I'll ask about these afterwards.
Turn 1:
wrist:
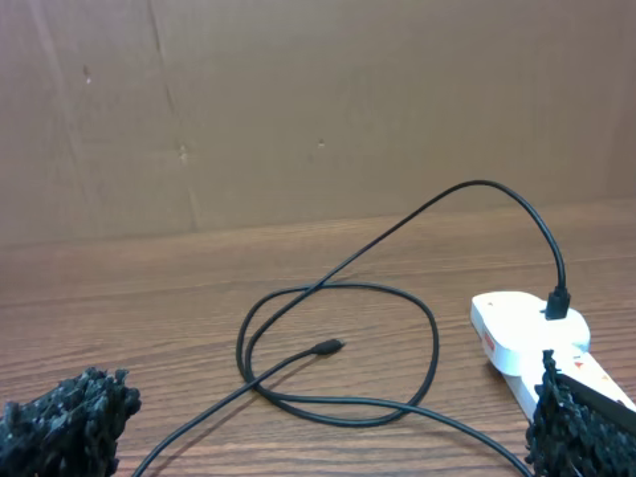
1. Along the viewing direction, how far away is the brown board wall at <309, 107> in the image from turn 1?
57.3 centimetres
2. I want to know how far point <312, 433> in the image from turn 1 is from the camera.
30.3 centimetres
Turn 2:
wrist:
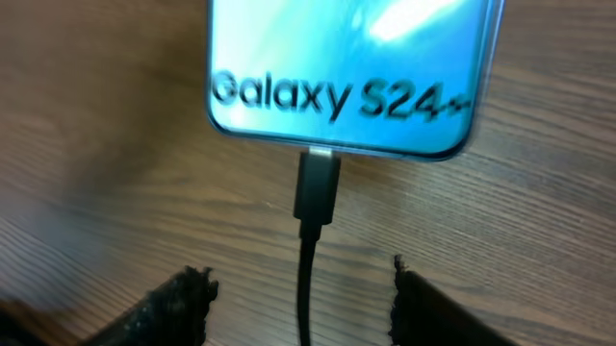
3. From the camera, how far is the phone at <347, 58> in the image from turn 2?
8.0 centimetres
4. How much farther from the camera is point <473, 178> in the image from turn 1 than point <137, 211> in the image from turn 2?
30.6 centimetres
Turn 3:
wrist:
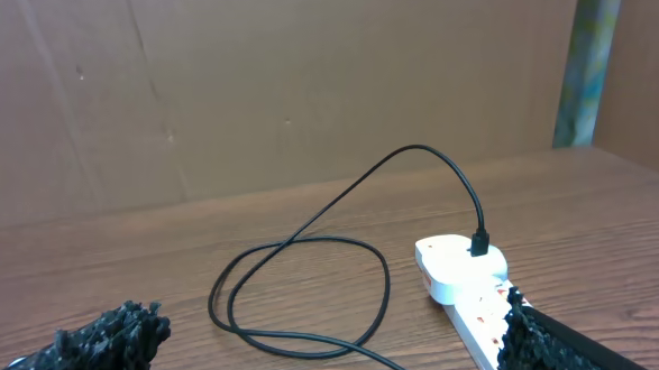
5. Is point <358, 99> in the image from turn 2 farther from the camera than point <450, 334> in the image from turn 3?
No
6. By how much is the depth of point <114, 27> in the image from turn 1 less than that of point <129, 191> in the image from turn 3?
8.2 centimetres
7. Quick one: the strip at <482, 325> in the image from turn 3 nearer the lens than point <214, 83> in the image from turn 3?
Yes
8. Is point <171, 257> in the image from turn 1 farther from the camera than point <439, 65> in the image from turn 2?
Yes
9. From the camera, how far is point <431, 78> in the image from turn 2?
7.4 centimetres
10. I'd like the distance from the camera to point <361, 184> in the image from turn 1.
61.5 centimetres
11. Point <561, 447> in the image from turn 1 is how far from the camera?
8.4 centimetres
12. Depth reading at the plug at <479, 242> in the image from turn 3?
30.6 centimetres
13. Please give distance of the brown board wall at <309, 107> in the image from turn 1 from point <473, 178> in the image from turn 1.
25.3 centimetres
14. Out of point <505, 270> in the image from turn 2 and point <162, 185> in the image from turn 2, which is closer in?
Point <505, 270> in the image from turn 2
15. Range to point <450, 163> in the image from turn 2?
23.2 centimetres
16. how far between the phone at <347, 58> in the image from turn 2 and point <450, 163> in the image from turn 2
18.3 centimetres
